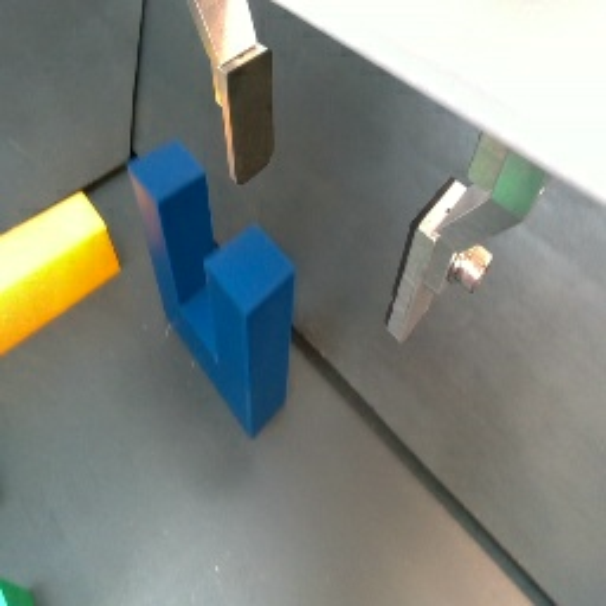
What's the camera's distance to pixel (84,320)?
0.266 m.
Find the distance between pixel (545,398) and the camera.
0.200 m.
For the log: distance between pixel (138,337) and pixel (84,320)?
0.042 m.
